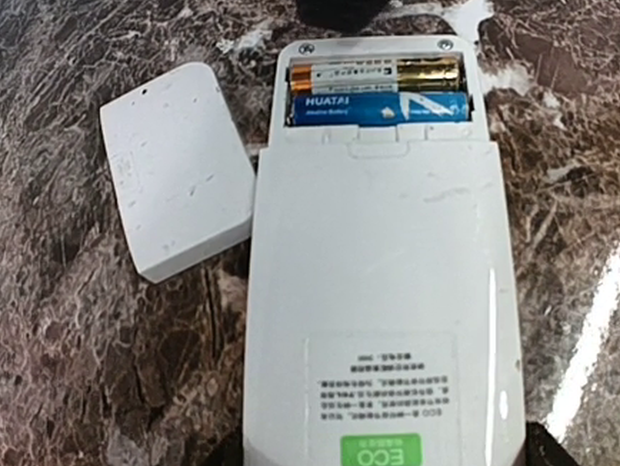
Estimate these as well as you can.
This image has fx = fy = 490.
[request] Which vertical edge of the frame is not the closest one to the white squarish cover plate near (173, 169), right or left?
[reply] right
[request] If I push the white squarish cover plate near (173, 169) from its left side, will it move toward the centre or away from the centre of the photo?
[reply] toward the centre
